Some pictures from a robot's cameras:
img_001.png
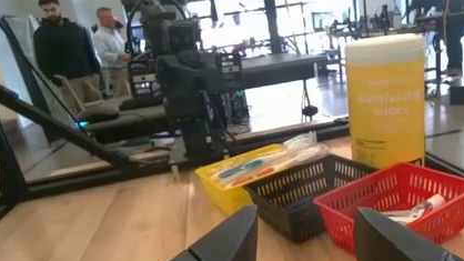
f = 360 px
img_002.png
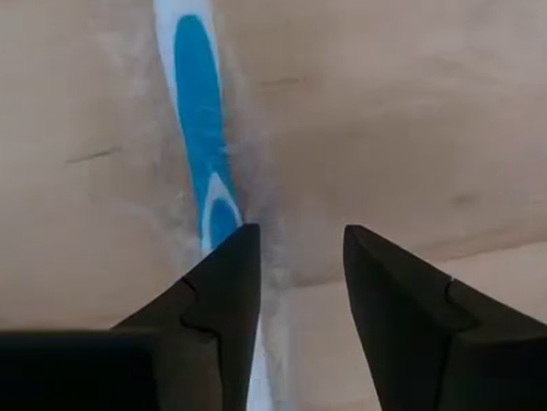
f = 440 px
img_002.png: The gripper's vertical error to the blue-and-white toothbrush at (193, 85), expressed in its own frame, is 0.04 meters up.
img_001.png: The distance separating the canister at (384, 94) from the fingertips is 0.40 meters.
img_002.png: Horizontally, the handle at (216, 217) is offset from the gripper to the left.
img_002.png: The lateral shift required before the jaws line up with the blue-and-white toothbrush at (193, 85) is 0.03 meters to the left.
